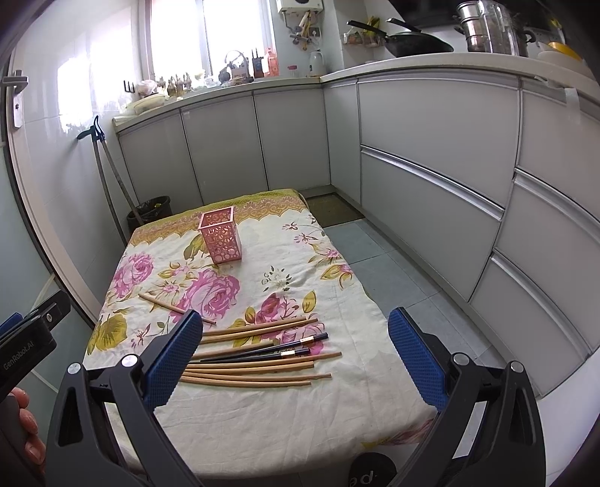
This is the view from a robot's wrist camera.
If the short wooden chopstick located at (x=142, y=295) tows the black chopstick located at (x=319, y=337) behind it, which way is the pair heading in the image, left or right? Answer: left
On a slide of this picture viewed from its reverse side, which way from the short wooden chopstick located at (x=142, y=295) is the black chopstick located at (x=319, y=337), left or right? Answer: left
